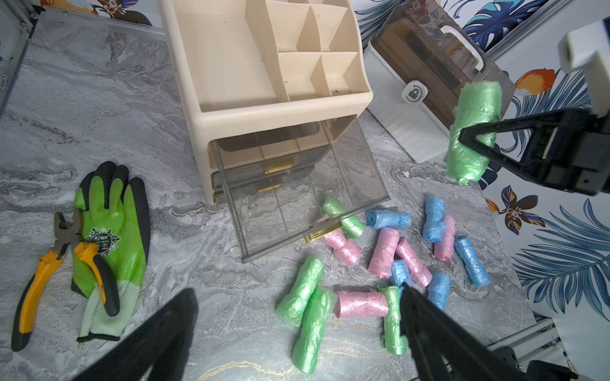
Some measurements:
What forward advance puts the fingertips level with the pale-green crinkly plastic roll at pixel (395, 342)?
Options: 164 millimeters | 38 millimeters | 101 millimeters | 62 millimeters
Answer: 164 millimeters
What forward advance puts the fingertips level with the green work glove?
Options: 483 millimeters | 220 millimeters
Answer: 220 millimeters
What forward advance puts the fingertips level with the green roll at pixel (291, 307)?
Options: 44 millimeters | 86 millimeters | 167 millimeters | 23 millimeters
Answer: 167 millimeters
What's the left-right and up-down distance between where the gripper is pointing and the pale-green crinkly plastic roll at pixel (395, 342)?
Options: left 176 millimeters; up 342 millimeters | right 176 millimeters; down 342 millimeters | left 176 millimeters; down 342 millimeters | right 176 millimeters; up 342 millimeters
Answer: right 176 millimeters; down 342 millimeters
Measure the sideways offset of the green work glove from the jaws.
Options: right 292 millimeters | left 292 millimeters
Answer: left 292 millimeters
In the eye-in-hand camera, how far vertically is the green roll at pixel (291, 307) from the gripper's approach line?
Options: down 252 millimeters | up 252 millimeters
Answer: down 252 millimeters
